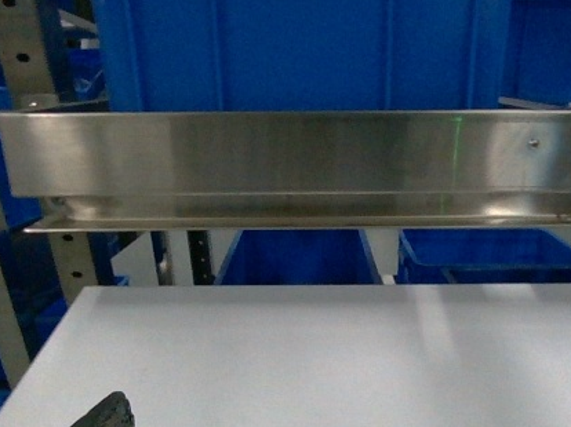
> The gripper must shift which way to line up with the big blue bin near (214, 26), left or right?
Left, as far as I can tell.
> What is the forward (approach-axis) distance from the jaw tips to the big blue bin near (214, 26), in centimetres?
39.6 centimetres along the approach axis.
